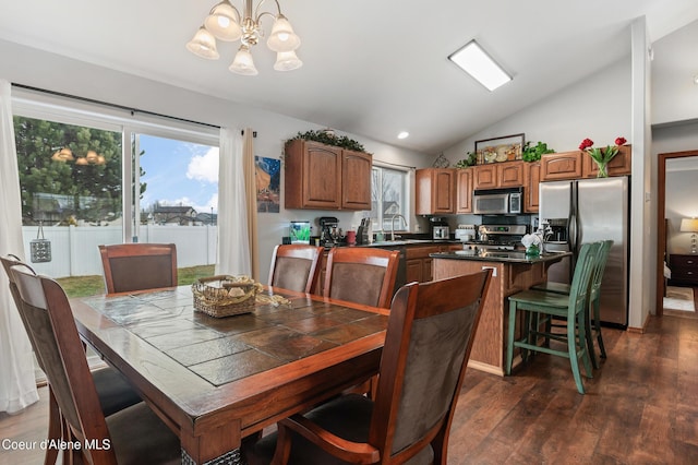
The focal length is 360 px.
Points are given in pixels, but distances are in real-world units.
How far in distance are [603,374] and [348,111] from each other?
365cm

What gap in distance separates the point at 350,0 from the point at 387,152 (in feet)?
9.79

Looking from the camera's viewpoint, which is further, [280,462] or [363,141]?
[363,141]

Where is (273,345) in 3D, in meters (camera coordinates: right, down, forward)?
(-0.25, 0.37, 1.16)

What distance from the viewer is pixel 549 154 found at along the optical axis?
4.81 metres

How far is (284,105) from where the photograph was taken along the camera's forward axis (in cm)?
397

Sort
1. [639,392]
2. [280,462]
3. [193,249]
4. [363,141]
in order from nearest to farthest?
[280,462], [639,392], [193,249], [363,141]

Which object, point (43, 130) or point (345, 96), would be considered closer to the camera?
point (43, 130)

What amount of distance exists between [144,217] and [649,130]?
5.59 meters

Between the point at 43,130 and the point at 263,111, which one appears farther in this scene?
the point at 263,111

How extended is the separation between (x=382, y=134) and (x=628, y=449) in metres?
4.37

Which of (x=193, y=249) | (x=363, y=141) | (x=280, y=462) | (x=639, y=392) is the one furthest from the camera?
(x=363, y=141)

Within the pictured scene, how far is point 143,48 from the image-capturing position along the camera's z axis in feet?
9.02

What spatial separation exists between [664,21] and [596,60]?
703 mm

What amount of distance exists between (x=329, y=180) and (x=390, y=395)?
359cm

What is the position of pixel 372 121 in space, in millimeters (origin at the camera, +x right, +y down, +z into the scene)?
(314, -1484, 4820)

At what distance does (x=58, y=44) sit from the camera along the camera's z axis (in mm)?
2547

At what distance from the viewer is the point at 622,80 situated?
4734 mm

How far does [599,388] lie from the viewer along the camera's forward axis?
256 cm

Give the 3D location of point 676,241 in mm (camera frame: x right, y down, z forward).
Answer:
(6210, 176, 6812)

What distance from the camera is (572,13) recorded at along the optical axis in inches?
141

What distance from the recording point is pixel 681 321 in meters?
4.38

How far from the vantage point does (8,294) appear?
2.29m
